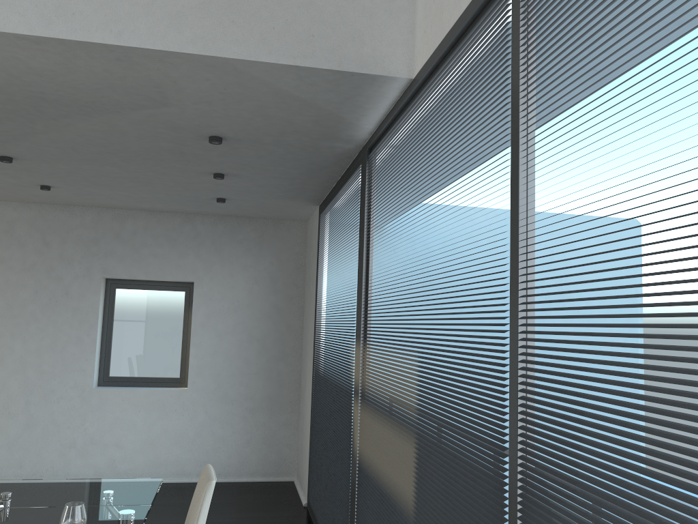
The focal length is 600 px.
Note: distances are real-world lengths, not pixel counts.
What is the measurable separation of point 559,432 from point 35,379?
5.75 meters

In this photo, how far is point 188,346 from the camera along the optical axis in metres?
6.35

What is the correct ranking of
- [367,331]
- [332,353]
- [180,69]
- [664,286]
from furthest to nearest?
[332,353]
[367,331]
[180,69]
[664,286]

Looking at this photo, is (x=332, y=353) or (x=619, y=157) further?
(x=332, y=353)

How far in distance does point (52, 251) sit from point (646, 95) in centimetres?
600

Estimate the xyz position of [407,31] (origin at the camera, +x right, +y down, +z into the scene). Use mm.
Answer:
(262, -1039, 2721)

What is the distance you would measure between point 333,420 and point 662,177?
11.5 ft

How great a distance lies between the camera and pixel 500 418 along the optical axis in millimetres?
1663

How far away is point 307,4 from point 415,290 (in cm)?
133

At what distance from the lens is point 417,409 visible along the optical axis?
2373 mm

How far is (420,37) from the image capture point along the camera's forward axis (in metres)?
2.62

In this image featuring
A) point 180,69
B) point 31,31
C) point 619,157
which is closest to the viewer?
point 619,157

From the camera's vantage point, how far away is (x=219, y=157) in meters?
4.11

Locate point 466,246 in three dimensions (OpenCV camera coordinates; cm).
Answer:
(40, -5, 204)

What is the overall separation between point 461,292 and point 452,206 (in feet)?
1.08

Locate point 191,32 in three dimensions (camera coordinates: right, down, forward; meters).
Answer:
(-0.66, -0.96, 2.54)

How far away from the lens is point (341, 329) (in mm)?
4231

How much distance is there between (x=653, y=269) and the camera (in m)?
1.09

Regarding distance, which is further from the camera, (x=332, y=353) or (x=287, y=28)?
(x=332, y=353)

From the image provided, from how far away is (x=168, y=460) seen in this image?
601 cm

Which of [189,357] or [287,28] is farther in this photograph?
[189,357]

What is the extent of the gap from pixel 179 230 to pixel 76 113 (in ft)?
9.79

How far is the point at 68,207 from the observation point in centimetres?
607
